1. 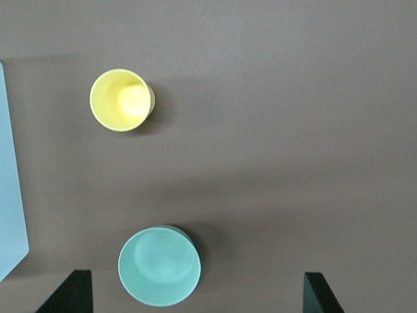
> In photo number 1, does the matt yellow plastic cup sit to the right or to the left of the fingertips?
Left.
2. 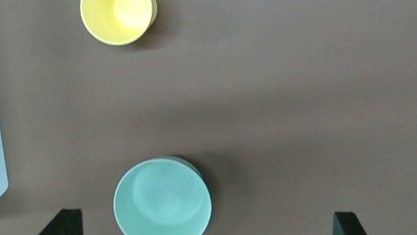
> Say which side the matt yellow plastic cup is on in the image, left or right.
Left.
